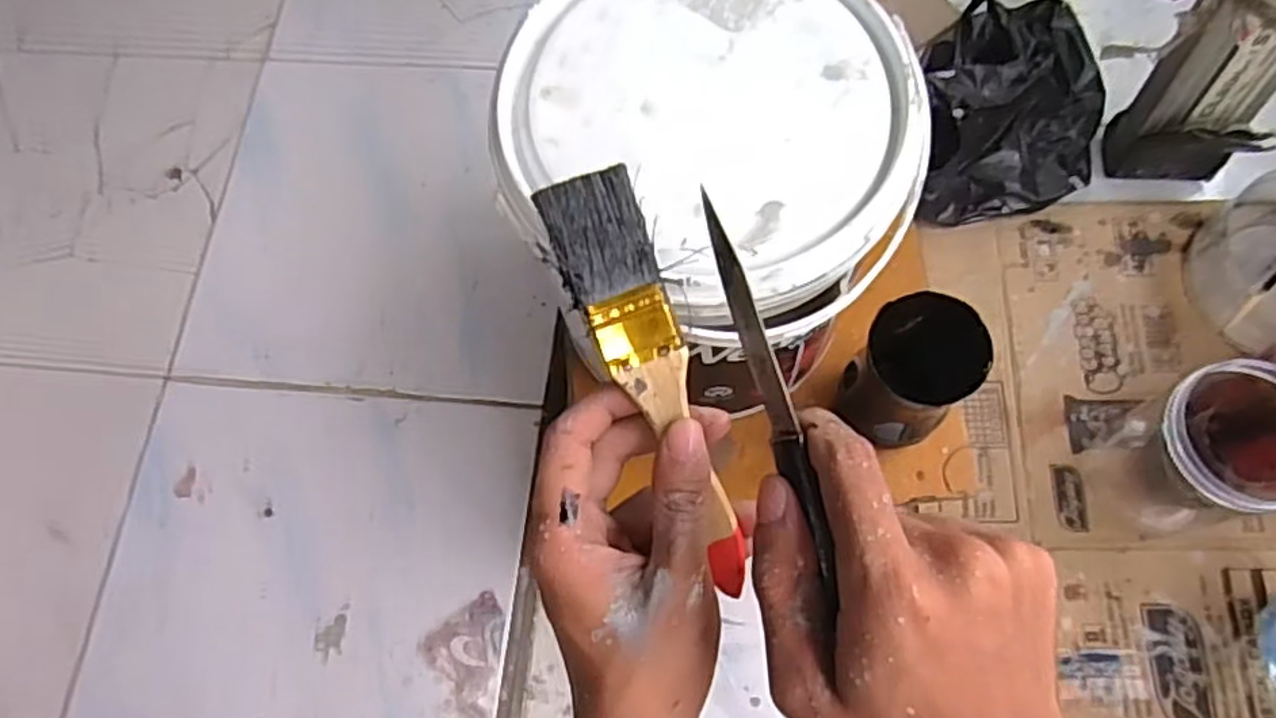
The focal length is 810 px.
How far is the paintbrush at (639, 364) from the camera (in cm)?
29.9
